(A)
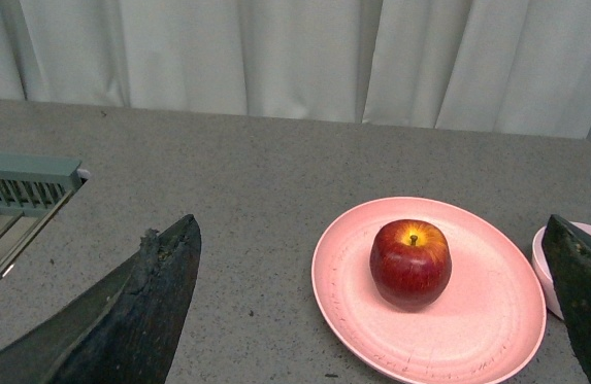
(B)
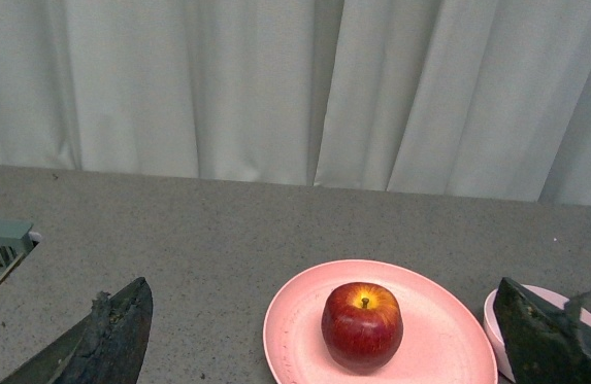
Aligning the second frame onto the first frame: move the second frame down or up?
up
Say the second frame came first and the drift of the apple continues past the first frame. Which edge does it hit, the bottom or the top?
the top
